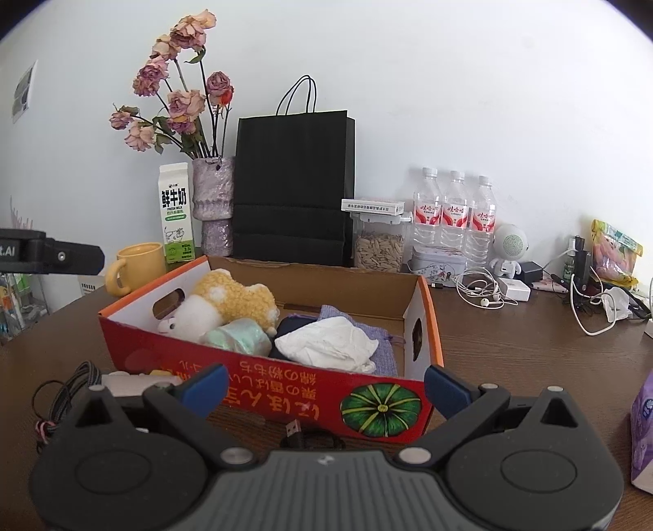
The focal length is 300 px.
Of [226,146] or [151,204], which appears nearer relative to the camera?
[226,146]

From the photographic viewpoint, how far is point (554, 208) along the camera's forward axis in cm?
55.4

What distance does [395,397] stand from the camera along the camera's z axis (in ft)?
0.659

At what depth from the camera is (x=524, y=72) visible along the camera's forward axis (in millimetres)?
450

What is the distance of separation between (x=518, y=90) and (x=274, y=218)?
649mm

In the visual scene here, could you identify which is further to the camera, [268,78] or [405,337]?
[268,78]

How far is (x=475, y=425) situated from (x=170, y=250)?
28.28 inches

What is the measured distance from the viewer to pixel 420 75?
1.734ft

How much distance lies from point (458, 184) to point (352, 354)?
0.501 m

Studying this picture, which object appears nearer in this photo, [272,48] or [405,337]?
[405,337]

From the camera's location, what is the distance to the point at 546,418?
0.068 meters

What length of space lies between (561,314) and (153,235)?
1.113 metres

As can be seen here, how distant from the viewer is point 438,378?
4.52 inches

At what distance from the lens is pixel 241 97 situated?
25.08 inches

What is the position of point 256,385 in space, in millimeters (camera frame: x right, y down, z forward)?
(-55, 70, 224)

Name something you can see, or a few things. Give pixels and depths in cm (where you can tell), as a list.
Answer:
- crumpled white tissue (326, 343): 27.0 cm
- pale green roll (239, 334): 26.2 cm
- purple cloth (383, 351): 33.6 cm
- black USB cable (294, 428)
- purple packet (642, 428)

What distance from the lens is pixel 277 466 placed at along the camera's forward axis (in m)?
0.052

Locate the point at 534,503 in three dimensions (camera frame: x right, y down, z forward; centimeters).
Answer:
(3.7, 3.7, 3.5)
